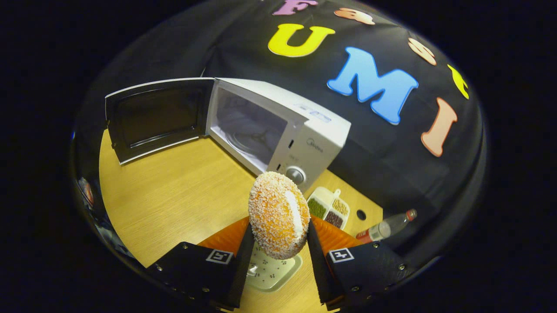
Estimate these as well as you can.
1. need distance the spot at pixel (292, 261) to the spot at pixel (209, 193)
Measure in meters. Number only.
0.275
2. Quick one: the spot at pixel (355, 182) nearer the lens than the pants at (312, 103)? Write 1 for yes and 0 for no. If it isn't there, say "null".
null
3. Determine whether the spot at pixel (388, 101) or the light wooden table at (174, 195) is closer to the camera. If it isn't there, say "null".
light wooden table at (174, 195)
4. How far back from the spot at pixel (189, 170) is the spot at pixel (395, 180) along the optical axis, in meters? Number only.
0.137
